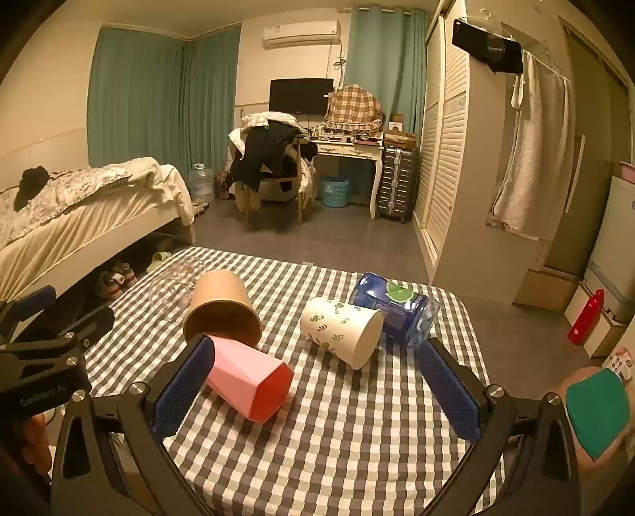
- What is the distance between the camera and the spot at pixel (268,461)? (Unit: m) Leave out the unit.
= 0.165
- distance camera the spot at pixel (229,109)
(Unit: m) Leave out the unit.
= 2.611
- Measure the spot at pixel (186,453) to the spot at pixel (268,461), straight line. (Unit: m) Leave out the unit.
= 0.079
